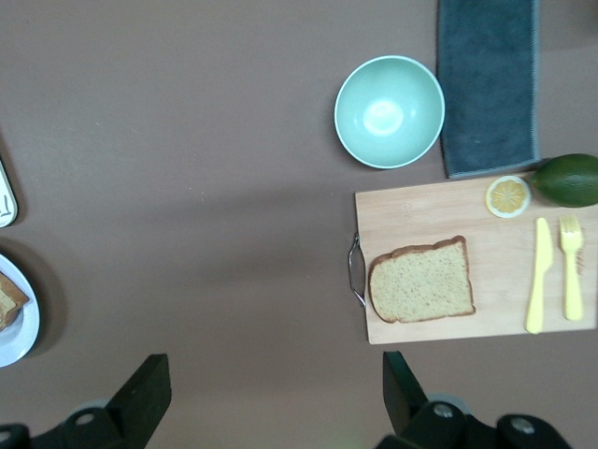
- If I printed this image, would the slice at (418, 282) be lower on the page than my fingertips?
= no
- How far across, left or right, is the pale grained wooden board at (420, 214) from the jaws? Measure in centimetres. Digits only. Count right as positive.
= 18.2
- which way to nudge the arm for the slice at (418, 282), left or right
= right
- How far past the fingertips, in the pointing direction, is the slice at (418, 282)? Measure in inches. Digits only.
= 13.9
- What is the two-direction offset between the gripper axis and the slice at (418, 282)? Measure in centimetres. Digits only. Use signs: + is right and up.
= 18.4, -6.4
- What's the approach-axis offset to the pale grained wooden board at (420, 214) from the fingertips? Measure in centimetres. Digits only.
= 34.9
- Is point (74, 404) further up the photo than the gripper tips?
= no
